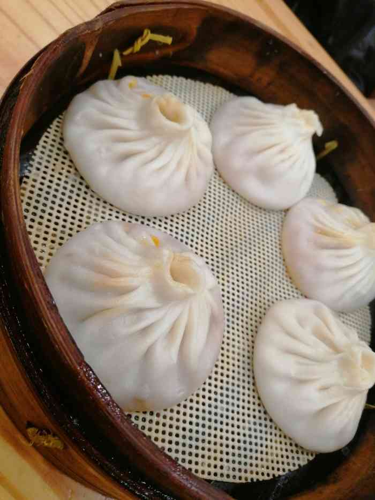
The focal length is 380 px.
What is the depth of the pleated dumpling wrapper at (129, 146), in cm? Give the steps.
Edges: (63, 143), (212, 143)
Physical span ≈ 5.9 cm
Apparent span = 212 − 63 = 149 px
Depth = focal length × physical span / apparent span = 380 × 5.9 / 149 = 15.0 cm
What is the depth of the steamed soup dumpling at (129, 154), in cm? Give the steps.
Edges: (63, 143), (211, 143)
Physical span ≈ 5.9 cm
Apparent span = 211 − 63 = 148 px
Depth = focal length × physical span / apparent span = 380 × 5.9 / 148 = 15.1 cm
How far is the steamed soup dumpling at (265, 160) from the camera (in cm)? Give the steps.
Edges: (265, 103), (265, 209)
Physical span ≈ 5.2 cm
Apparent span = 209 − 103 = 106 px
Depth = focal length × physical span / apparent span = 380 × 5.2 / 106 = 18.6 cm
